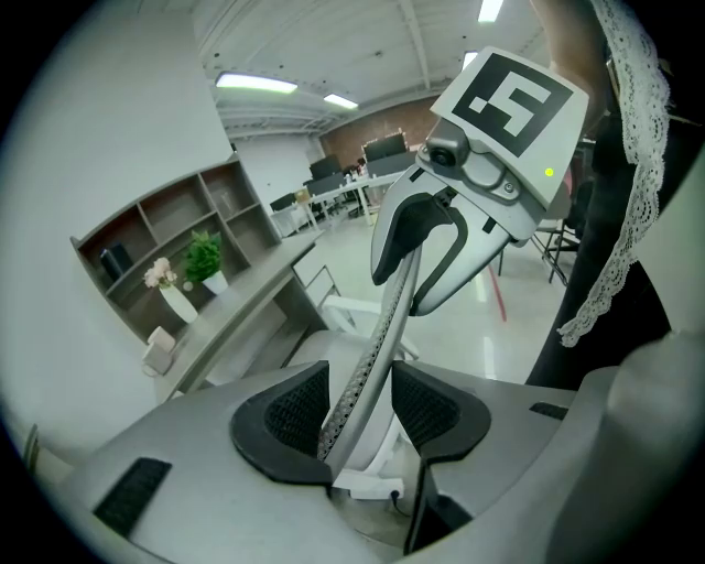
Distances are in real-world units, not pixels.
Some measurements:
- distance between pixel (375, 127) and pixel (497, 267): 504.9 cm
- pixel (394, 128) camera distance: 358.8 cm
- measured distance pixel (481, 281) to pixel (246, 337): 169.4 cm
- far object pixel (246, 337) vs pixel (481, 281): Pixel (481, 281)
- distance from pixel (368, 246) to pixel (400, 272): 221.6 cm
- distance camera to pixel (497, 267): 116.6 cm
